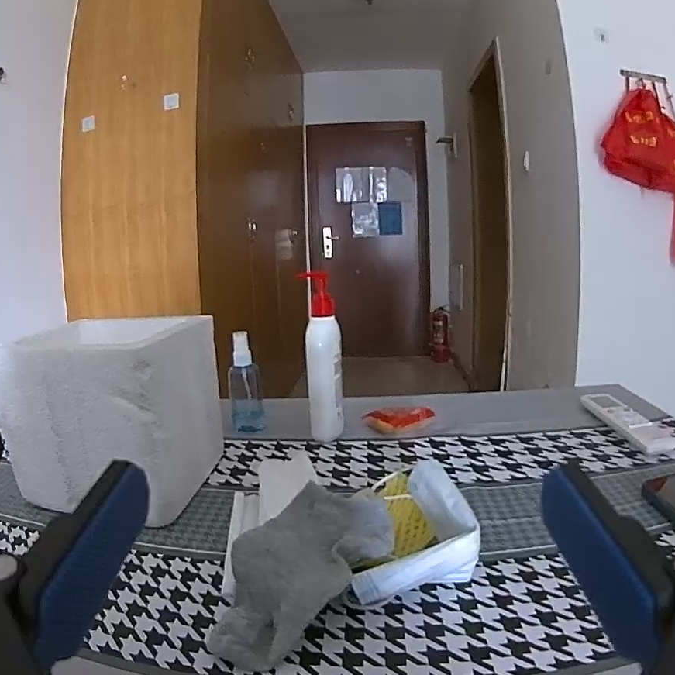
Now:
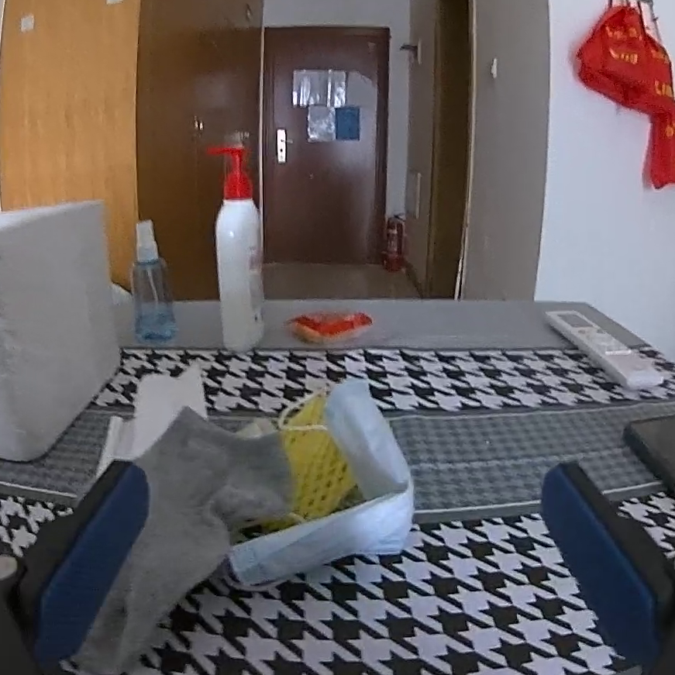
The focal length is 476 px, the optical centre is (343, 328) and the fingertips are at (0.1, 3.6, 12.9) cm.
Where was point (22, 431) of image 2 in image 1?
[162, 503]
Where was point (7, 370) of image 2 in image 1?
[154, 455]
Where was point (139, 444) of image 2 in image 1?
[267, 510]
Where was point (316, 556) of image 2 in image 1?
[411, 580]
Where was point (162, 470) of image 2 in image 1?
[297, 526]
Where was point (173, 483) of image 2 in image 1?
[307, 534]
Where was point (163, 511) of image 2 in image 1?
[303, 553]
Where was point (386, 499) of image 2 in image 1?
[461, 537]
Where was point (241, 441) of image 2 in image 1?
[355, 504]
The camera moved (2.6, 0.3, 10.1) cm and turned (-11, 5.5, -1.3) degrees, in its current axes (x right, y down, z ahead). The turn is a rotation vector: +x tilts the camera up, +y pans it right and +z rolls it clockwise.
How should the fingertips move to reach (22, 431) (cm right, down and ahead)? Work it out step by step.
In image 1: (162, 503)
Lens distortion: too large to triangulate
Depth by eye ≈ 26.4 cm
Right of the camera ≈ -21.8 cm
Down from the camera ≈ 7.0 cm
From the fingertips = (right, down, depth) - fingertips = (-21.8, 7.0, 26.4) - (0.1, 3.6, 12.9) = (-21.9, 3.4, 13.5) cm
If I closed now, would that point be between the fingertips? no
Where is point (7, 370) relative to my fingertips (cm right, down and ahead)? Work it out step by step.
In image 1: (154, 455)
Lens distortion: too large to triangulate
Depth by eye ≈ 24.8 cm
Right of the camera ≈ -21.5 cm
Down from the camera ≈ 2.7 cm
From the fingertips = (right, down, depth) - fingertips = (-21.5, 2.7, 24.8) - (0.1, 3.6, 12.9) = (-21.6, -0.9, 11.9) cm
If I closed now, would that point be between the fingertips? no
